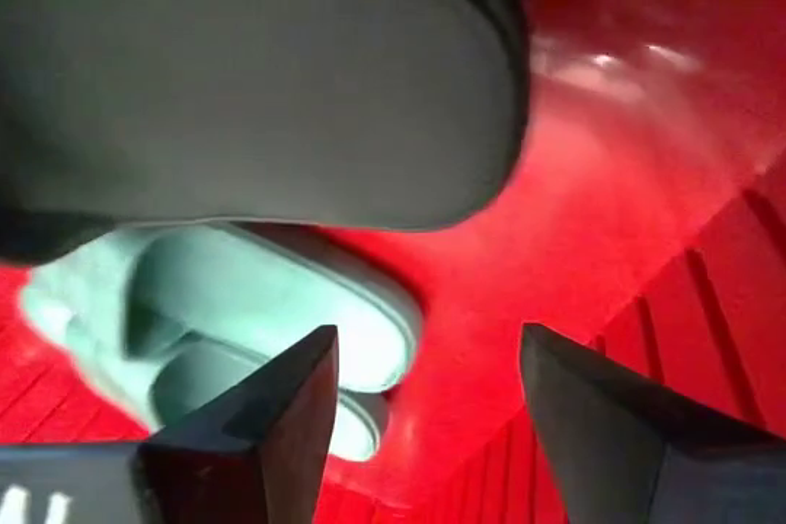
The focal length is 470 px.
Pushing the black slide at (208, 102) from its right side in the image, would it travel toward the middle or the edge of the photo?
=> the edge
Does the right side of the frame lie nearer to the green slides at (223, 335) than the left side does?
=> no
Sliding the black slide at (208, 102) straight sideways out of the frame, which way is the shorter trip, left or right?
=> left
